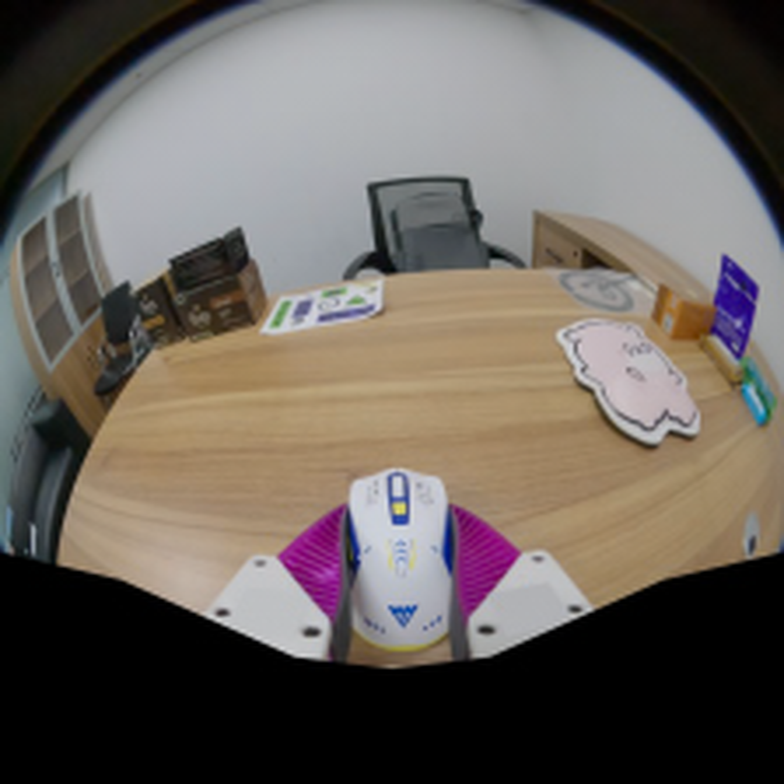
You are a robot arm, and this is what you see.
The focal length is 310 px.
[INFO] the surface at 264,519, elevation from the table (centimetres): 0.0
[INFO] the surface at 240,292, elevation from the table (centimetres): 6.9
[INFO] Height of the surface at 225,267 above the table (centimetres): 11.9
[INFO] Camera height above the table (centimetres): 22.1
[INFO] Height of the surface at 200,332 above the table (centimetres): 1.9
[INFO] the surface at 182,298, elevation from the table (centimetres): 9.4
